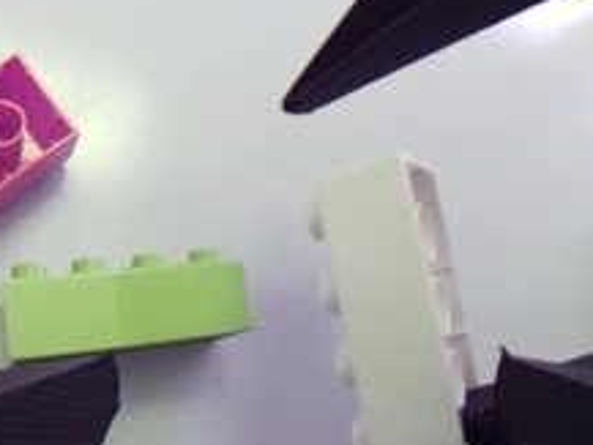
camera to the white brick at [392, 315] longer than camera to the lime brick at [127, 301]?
No.
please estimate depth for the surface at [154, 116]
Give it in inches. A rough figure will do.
8 inches.
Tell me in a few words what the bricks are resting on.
On a smooth, pale grey surface.
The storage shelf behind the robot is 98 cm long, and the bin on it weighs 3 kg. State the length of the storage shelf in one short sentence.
The storage shelf is 98 cm long.
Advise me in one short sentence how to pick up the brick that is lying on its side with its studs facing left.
Close the gripper gently across its narrow width, near the middle of its length, and lift straight up.
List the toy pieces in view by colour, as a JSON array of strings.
["pink brick", "green brick", "white brick"]
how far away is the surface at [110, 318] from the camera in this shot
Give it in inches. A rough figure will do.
6 inches.
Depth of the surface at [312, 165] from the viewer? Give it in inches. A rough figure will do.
9 inches.
